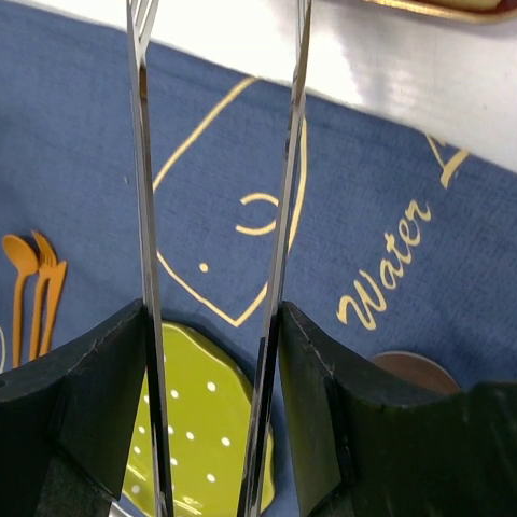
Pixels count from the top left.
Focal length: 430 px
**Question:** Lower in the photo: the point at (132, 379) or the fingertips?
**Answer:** The point at (132, 379).

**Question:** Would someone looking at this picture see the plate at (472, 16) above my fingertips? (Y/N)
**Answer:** Y.

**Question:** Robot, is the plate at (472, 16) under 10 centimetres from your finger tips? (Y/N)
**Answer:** N.

